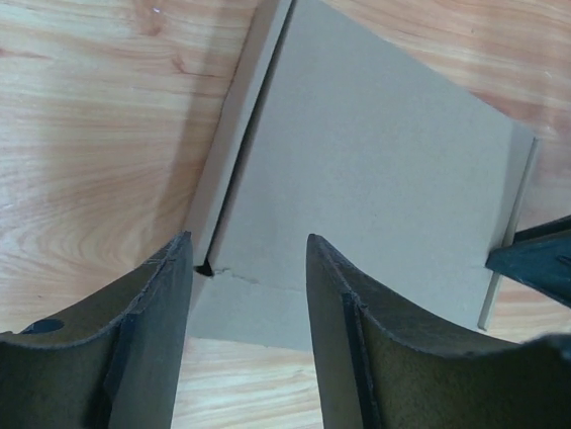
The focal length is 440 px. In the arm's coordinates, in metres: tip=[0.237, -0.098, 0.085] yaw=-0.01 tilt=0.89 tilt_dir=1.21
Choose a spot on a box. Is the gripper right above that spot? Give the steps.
Box: at (365, 156)
Where the gripper would land: (206, 222)
Offset right in the image ≈ 0.081 m
Offset up in the image ≈ 0.030 m
Image right, in the arm's axes = (cos(yaw), sin(yaw)) = (cos(-0.01), sin(-0.01)) = (1.000, -0.010)
Image up, in the arm's axes = (-sin(yaw), cos(yaw)) = (0.010, 1.000)
Move = offset right * image right + offset up * image up = 0.081 * (1.000, -0.010) + 0.030 * (0.010, 1.000) = (0.081, 0.029) m
Goal = tip + move = (0.237, -0.098) + (0.081, 0.029) = (0.318, -0.069) m
Distance to move = sqrt(0.081^2 + 0.029^2) = 0.086 m
Lined up (within 0.02 m)? 0.086 >= 0.02, so no
